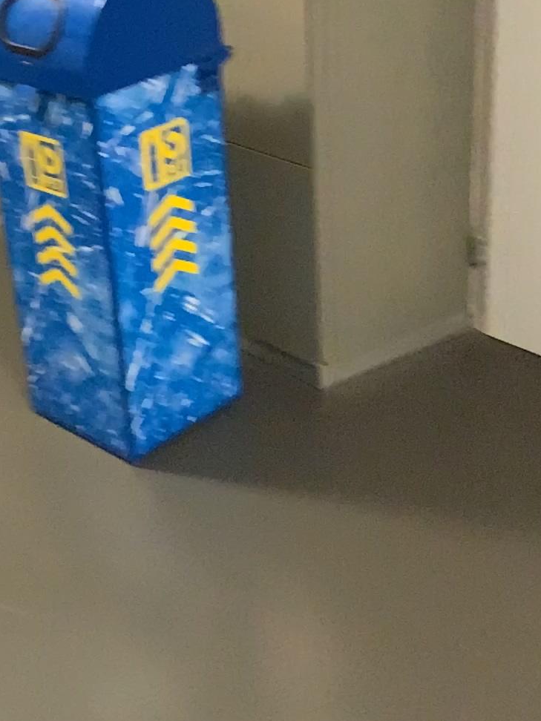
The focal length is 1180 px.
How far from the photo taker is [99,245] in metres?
2.43

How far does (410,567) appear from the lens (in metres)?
2.33

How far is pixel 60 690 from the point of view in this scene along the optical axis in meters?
2.07

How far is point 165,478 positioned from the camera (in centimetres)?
261

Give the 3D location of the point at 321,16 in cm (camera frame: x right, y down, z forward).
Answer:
(11, -71, 242)

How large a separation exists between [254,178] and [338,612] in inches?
41.1

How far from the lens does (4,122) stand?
2.46 m

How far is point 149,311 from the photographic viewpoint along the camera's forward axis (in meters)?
2.52

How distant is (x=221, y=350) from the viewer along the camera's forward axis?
272 cm

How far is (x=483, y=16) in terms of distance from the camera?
2.70m

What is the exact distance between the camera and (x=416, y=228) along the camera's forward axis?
2839 mm

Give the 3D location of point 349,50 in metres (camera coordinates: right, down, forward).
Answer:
(0.17, -0.66, 2.50)

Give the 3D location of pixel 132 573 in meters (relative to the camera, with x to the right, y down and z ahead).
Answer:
(-0.27, 0.41, 2.34)
